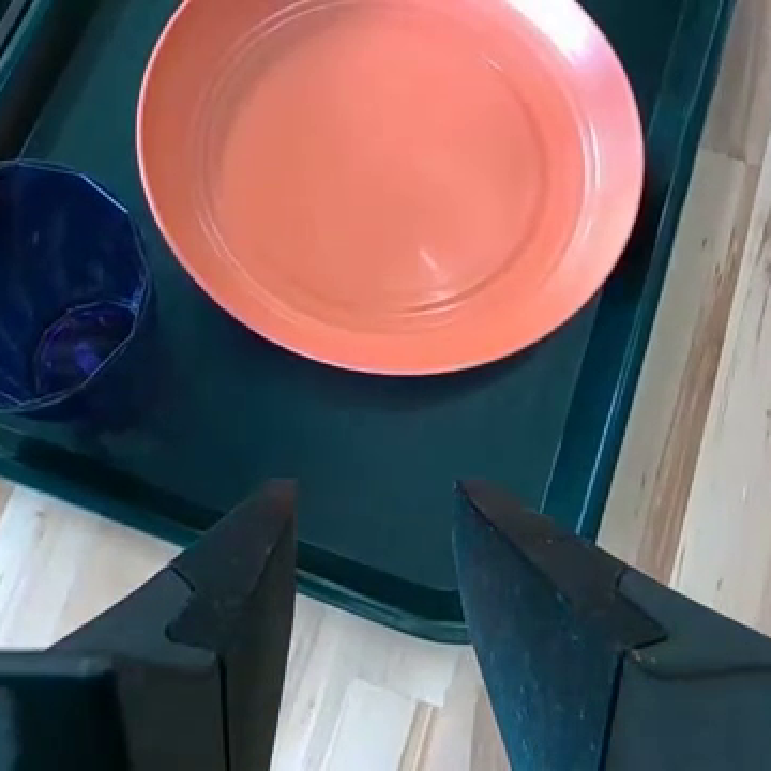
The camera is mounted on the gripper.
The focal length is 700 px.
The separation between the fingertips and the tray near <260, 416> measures 9 in.
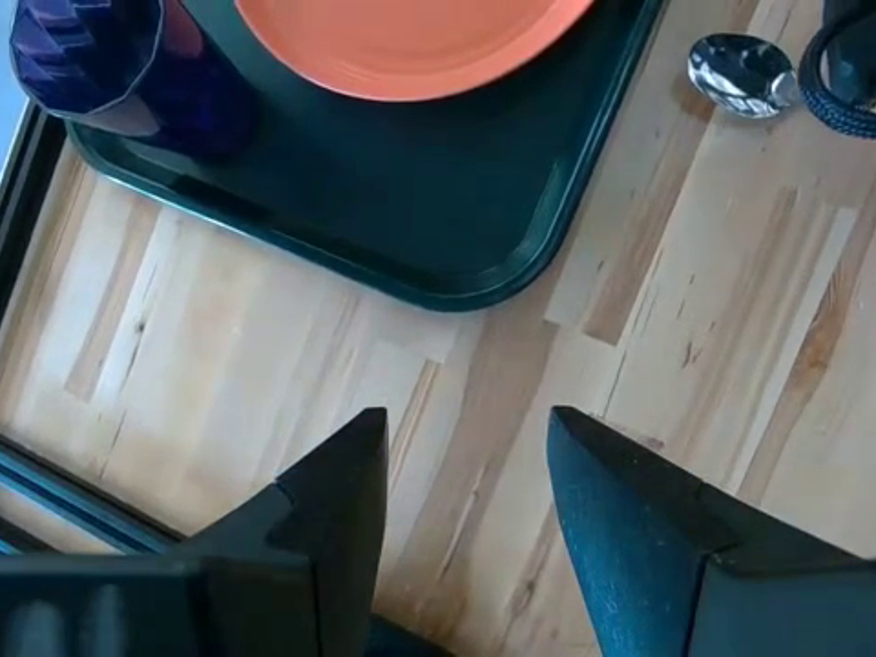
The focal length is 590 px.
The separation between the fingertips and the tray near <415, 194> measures 11 in.
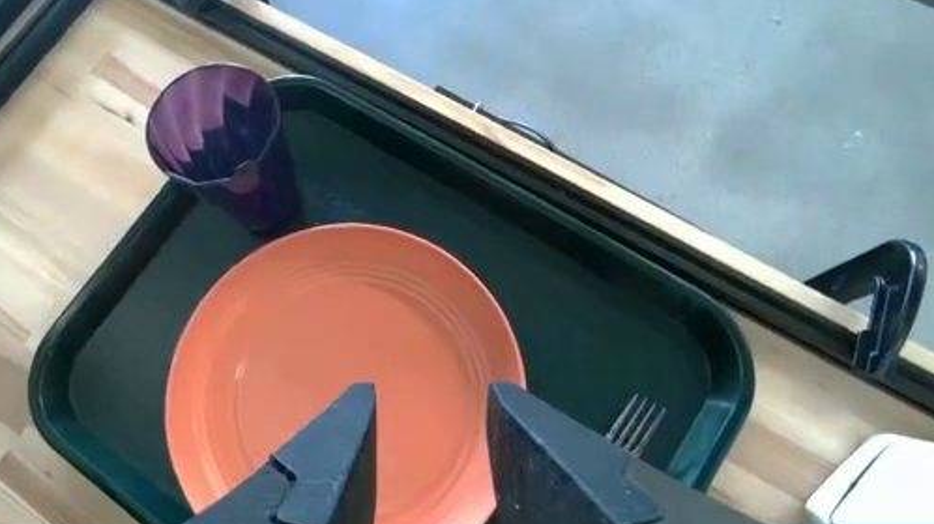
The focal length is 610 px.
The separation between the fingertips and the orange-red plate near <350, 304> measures 14 in.
